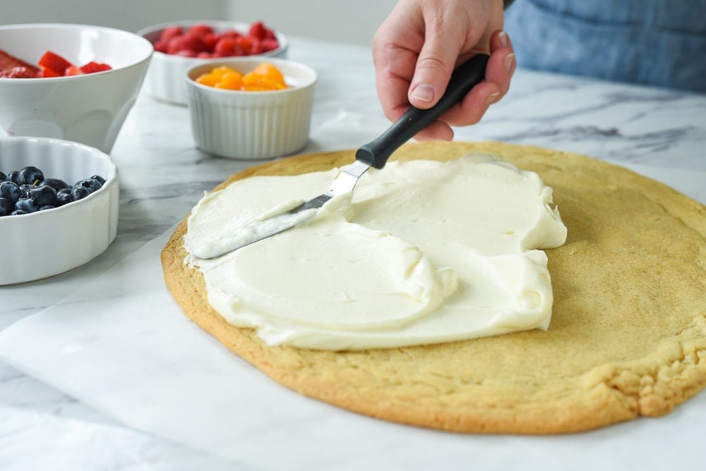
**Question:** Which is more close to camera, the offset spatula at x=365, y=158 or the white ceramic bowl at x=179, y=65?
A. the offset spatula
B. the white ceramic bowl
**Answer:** A. the offset spatula

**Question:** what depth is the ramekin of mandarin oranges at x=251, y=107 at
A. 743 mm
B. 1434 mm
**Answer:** A. 743 mm

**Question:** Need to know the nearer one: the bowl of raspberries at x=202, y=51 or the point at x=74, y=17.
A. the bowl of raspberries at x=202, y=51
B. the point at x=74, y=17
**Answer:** A. the bowl of raspberries at x=202, y=51

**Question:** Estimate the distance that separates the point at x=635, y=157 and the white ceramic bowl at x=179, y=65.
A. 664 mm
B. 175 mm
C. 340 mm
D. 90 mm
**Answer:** C. 340 mm

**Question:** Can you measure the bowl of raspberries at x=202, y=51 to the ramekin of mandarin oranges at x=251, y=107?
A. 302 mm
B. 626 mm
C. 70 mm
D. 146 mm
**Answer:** D. 146 mm

